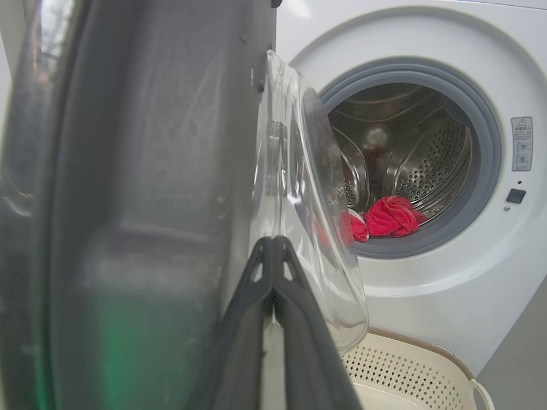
Let me know the depth of the spot at [480, 306].
49.0 centimeters
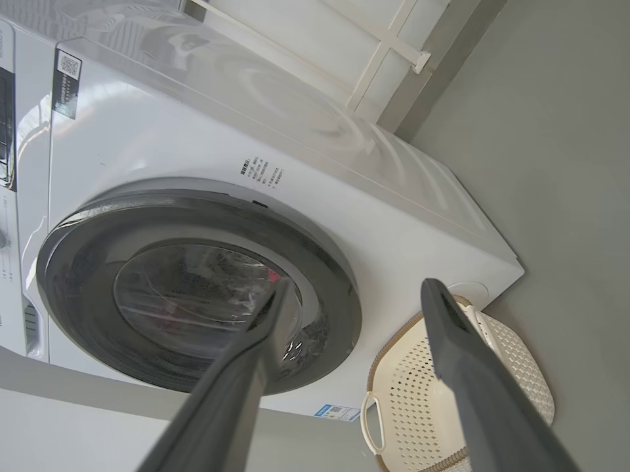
Let me know the depth of the spot at [587, 261].
44.3 centimeters
